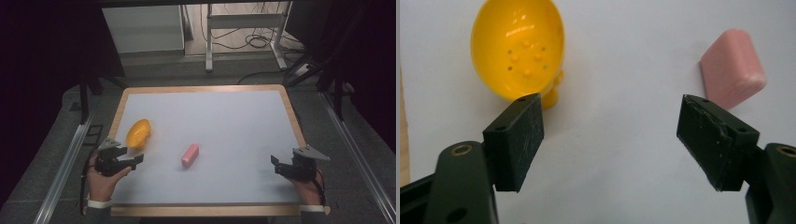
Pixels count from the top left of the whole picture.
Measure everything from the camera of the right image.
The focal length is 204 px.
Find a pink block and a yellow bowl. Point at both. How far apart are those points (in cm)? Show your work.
Pink block: at (732, 69), depth ≈ 19.7 cm
Yellow bowl: at (519, 49), depth ≈ 18.5 cm
Gap across the image ≈ 20.5 cm
Depth gap = 19.7 - 18.5 = 1.2 cm
Distance = sqrt(gap across the image^2 + depth gap^2) = sqrt(20.5^2 + 1.2^2) = 20.5 cm
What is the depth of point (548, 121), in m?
0.196
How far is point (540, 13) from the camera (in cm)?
19.2
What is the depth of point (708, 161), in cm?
8.4
